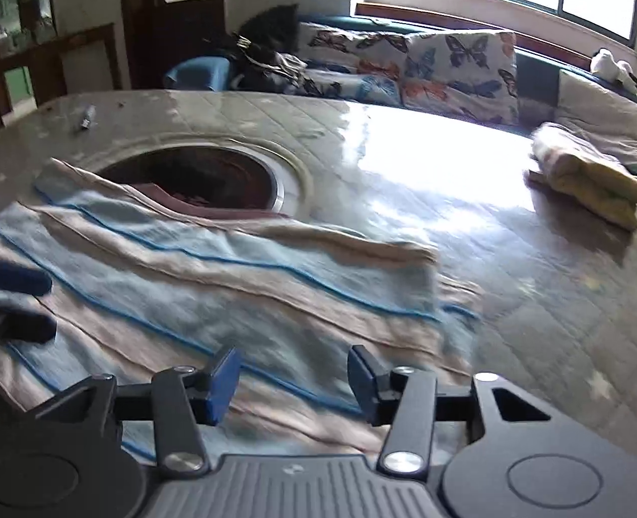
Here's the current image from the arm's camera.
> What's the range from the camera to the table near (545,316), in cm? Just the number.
22.9
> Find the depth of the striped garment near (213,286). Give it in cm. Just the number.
21.8
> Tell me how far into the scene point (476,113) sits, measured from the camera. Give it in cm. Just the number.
156.3
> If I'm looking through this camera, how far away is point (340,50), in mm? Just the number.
1660
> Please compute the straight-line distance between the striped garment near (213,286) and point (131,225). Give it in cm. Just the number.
11.1
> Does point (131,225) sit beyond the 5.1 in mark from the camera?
Yes
